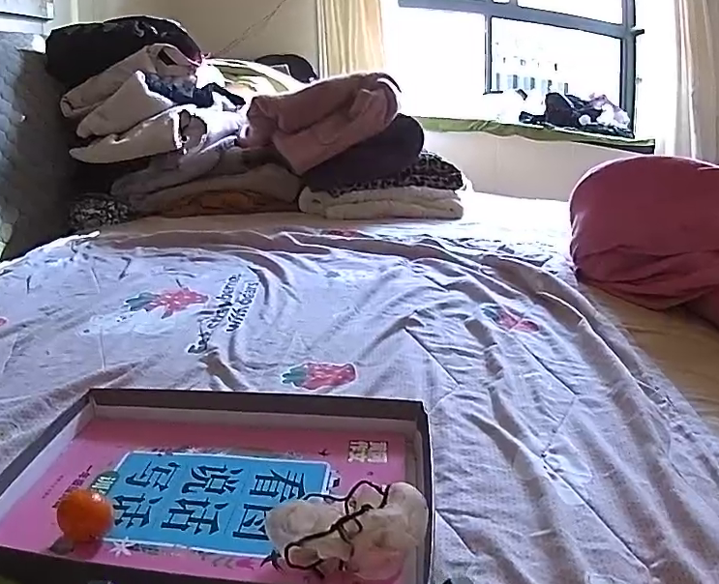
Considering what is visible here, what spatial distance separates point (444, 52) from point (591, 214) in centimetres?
276.6

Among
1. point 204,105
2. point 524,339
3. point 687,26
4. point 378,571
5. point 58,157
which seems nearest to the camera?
point 378,571

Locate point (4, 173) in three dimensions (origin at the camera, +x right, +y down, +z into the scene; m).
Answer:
(-0.796, -0.320, 1.189)

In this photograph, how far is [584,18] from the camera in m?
3.237

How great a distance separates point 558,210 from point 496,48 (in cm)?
219.7

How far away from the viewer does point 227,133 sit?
1.522 metres

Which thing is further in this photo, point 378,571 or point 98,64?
point 98,64

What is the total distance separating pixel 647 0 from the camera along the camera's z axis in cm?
294.9

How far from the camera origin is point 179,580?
0.274 metres

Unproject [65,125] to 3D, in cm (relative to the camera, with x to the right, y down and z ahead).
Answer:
(-76.9, -49.7, 144.5)

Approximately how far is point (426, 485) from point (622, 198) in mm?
704

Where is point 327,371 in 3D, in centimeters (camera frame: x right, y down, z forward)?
(-3.2, 8.1, 60.0)

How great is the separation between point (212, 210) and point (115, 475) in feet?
3.541

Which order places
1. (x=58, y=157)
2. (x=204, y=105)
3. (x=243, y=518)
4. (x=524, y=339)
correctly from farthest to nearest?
(x=204, y=105) > (x=58, y=157) > (x=524, y=339) > (x=243, y=518)

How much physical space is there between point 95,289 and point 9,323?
0.149m

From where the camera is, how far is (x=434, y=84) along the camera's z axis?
339.5cm

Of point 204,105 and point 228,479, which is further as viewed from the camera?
point 204,105

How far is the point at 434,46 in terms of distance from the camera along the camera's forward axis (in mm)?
3368

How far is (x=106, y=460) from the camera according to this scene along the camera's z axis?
0.434 metres

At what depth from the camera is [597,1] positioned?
3.205 metres

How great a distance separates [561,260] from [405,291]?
337mm

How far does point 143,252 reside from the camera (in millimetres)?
984

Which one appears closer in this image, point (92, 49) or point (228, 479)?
point (228, 479)
